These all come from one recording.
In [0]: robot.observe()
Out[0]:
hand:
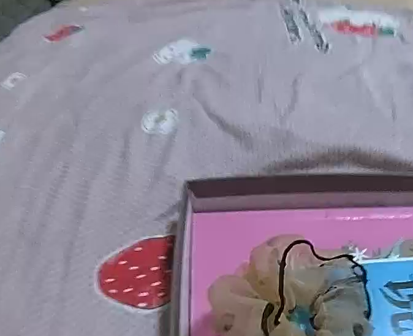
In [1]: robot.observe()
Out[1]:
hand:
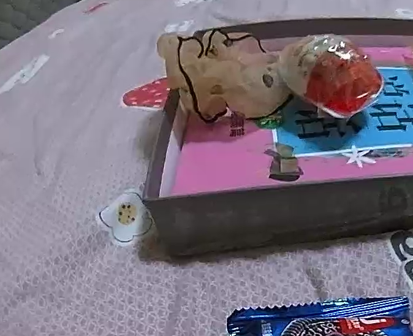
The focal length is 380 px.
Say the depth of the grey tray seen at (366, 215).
Roughly 161 mm from the viewpoint.

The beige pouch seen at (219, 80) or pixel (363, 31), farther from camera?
Pixel (363, 31) is further.

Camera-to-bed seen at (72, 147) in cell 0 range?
342 mm or so.

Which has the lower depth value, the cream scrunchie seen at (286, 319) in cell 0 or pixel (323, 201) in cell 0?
The cream scrunchie seen at (286, 319) in cell 0.

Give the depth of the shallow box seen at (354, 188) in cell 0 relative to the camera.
That's 262 mm.

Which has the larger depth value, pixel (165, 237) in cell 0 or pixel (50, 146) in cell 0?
It would be pixel (50, 146) in cell 0.

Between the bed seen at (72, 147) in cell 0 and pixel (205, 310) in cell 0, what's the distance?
My estimate is 205 mm.

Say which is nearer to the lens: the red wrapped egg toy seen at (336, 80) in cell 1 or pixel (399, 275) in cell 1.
Pixel (399, 275) in cell 1 is closer.

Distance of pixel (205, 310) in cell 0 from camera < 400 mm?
Yep

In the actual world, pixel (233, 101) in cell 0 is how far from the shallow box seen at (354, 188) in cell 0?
Roughly 156 mm in a straight line.

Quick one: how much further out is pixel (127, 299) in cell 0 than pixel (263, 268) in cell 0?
Around 34 mm, I think.

